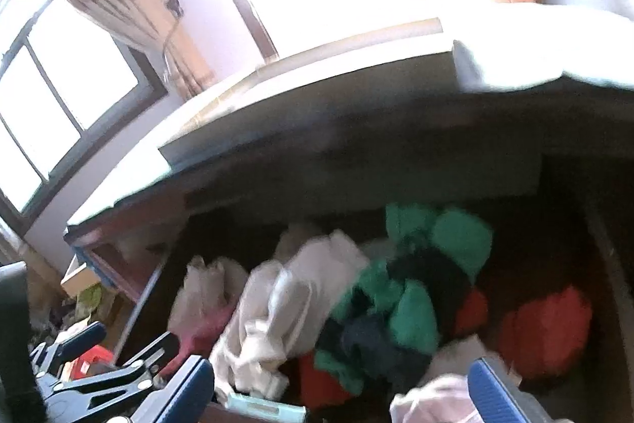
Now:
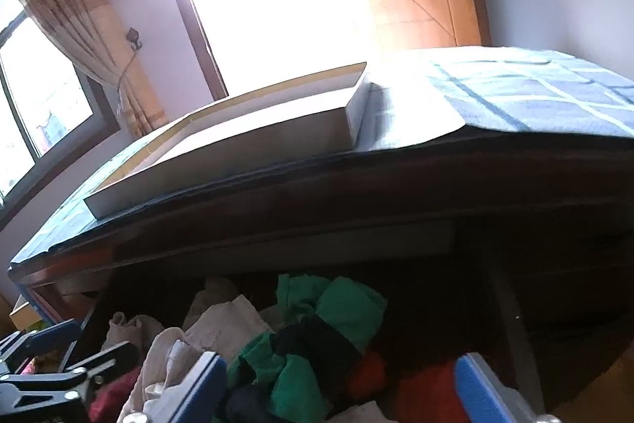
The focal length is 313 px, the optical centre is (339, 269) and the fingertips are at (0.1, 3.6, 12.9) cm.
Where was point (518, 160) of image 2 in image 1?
[606, 110]
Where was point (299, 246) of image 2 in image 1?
[389, 186]
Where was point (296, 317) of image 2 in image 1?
[409, 246]
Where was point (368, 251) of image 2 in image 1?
[455, 192]
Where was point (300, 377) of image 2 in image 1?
[420, 305]
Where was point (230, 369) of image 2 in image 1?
[338, 303]
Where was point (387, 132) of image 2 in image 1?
[482, 77]
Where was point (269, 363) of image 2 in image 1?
[387, 291]
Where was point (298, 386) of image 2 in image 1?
[419, 313]
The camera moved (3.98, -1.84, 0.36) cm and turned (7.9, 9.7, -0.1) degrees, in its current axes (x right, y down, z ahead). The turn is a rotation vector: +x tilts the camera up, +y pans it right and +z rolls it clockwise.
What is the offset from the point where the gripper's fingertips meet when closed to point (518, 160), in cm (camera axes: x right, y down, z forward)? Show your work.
Same point in image 1: (606, 110)
Lens distortion: too large to triangulate
Depth by eye ≈ 16.7 cm
Right of the camera ≈ 11.4 cm
Down from the camera ≈ -7.0 cm
Offset = (right, down, depth) − fingertips = (11.4, -7.0, 16.7) − (0.1, 3.6, 12.9) = (11.3, -10.6, 3.8) cm
Is that point where the fingertips would close? no
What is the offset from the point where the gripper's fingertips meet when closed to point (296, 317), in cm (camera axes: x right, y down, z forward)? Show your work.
Same point in image 1: (409, 246)
Lens distortion: small
Corrected for the turn = (409, 246) rotated by (-7.9, -9.7, 0.1) degrees = (355, 289)
Shift in x = 355 − 296 = 59 px
Pixels from centre = 355 − 339 = 16 px
Depth = (focal length × move right − pixels from centre × move ahead) / shift = (313 × 3.98 − 16 × 0.36) / 59 = (1245.74 − 5.76) / 59 = 1239.98 / 59 = 21.0 cm
Right of the camera = (x − centre x) × depth / focal length = (296 − 339) × 21.0 / 313 = -2.9 cm
Down from the camera = (y − centre y) × depth / focal length = (317 − 269) × 21.0 / 313 = 3.2 cm
Offset = (right, down, depth) − fingertips = (-2.9, 3.2, 21.0) − (0.1, 3.6, 12.9) = (-3.0, -0.4, 8.1) cm
Is that point where the fingertips would close? no
